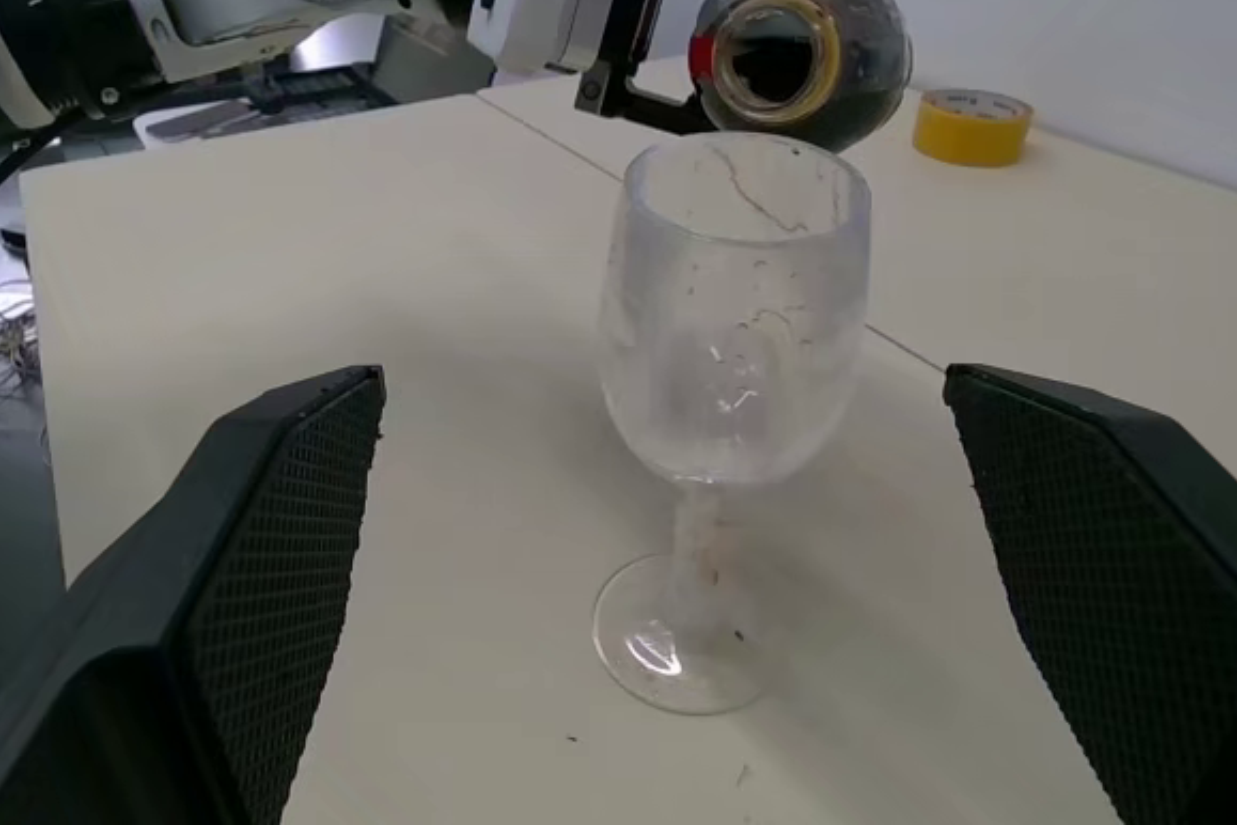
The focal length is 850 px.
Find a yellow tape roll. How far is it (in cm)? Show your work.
Position in the image: (966, 129)
Edges: (916, 120), (1026, 136)
Size in pixels = √((1026 − 916)² + (136 − 120)²) = 111 px
Real size ≈ 8.2 cm
Depth = focal length × real size ÷ size in pixels = 850 × 8.2 ÷ 111 = 62.8 cm
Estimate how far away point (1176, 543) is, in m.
0.07
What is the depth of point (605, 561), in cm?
32.0
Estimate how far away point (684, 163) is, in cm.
21.1
